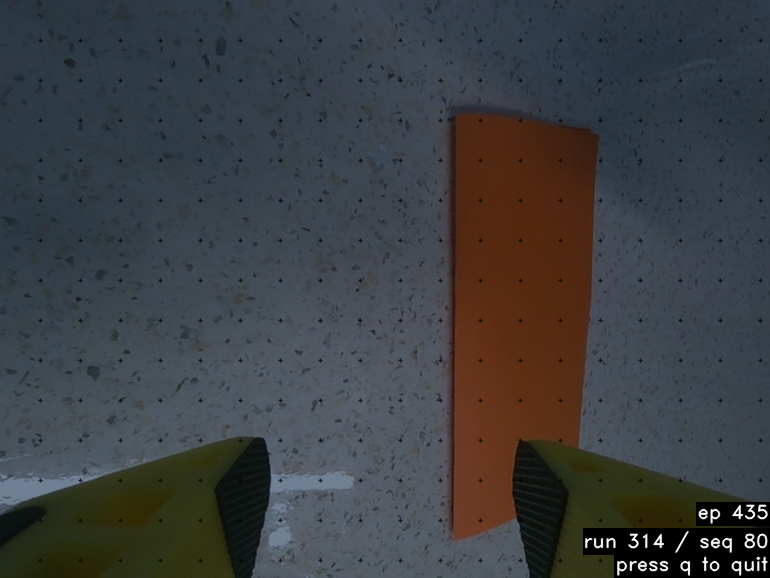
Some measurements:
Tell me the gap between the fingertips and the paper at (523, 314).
15.2 cm.
